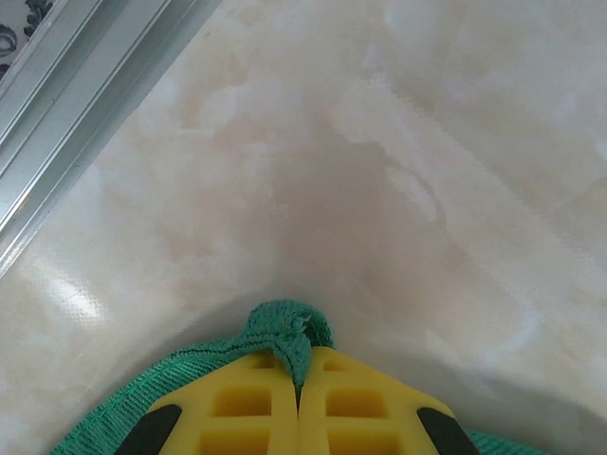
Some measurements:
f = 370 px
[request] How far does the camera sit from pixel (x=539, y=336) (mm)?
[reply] about 95 millimeters
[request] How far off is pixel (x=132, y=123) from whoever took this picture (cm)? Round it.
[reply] about 10 centimeters
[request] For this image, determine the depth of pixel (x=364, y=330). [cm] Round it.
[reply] about 10 centimeters
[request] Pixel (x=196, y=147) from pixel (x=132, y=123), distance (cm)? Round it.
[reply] about 2 centimeters
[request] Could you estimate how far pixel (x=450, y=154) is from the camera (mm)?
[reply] about 92 millimeters
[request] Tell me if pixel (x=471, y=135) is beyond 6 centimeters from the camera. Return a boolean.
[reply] true
